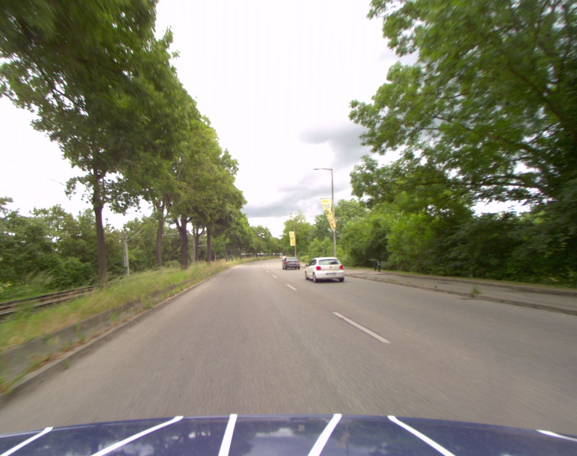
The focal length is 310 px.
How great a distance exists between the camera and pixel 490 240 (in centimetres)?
1503

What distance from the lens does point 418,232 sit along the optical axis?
784 inches

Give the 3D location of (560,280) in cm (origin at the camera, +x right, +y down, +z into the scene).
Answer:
(994, 209, 1349)

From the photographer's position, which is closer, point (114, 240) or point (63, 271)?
point (63, 271)

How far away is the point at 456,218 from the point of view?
683 inches

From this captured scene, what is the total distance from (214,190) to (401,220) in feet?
43.5

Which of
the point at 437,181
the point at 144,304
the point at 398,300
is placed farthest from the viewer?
the point at 437,181

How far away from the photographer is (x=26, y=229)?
71.2ft

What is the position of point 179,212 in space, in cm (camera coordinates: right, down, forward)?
(-766, -107, 2057)

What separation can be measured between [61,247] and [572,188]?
1506 inches

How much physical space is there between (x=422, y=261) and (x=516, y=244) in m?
7.28

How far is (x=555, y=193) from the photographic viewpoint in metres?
14.3

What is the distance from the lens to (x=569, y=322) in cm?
766

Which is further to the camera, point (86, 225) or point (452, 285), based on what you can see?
point (86, 225)

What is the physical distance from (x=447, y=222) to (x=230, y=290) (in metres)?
12.4

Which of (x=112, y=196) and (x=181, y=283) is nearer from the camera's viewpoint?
(x=112, y=196)

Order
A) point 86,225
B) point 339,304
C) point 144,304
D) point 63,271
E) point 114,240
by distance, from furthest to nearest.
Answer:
point 114,240
point 86,225
point 63,271
point 339,304
point 144,304

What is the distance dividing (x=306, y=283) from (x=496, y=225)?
8.59 meters

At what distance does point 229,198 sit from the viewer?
21.1 m

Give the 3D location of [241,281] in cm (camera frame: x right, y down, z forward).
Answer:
(-321, 348, 1962)

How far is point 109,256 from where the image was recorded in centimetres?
3816

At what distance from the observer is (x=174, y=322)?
295 inches

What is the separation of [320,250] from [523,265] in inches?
1510
